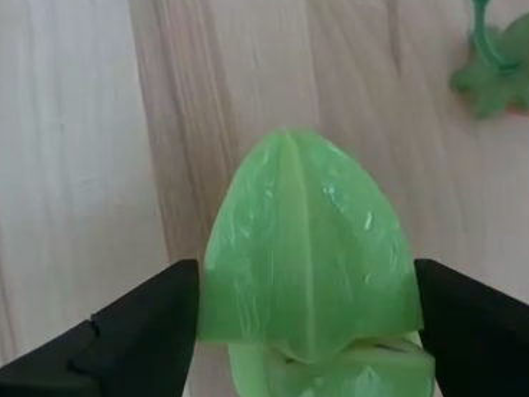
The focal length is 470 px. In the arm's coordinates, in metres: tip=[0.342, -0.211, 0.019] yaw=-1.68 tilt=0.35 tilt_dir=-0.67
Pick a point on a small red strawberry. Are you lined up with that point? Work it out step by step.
Small red strawberry: pixel (516, 75)
Spot straight below the gripper: (309, 284)
Gap right in the image ≈ 0.057 m
Gap up in the image ≈ 0.050 m
Image right, in the arm's axes = (cos(yaw), sin(yaw)) = (cos(-1.68), sin(-1.68)) = (-0.109, -0.994)
Image up, in the arm's axes = (-sin(yaw), cos(yaw)) = (0.994, -0.109)
Move = gap right × image right + gap up × image up = 0.057 × (-0.109, -0.994) + 0.050 × (0.994, -0.109) = (0.043, -0.062) m
New position = tip + move = (0.342, -0.211) + (0.043, -0.062) = (0.385, -0.273) m
Distance to move = √(0.043² + (-0.062)²) = 0.075 m
Lined up (within 0.02 m)? 0.075 ≥ 0.02, so no
